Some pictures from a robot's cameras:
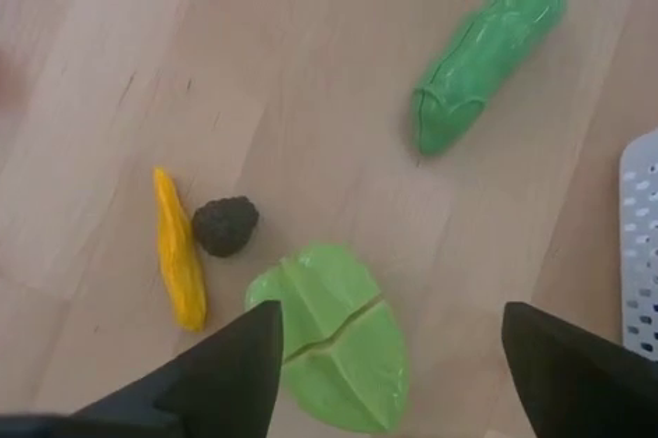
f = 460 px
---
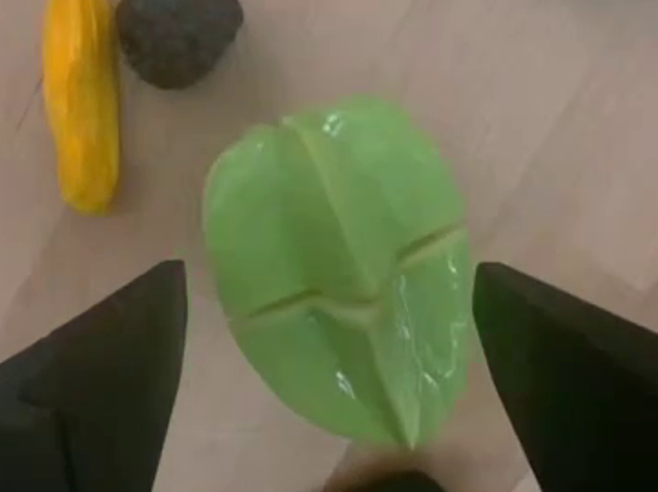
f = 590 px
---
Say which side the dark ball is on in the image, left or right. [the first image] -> Left.
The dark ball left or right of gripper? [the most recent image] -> Left.
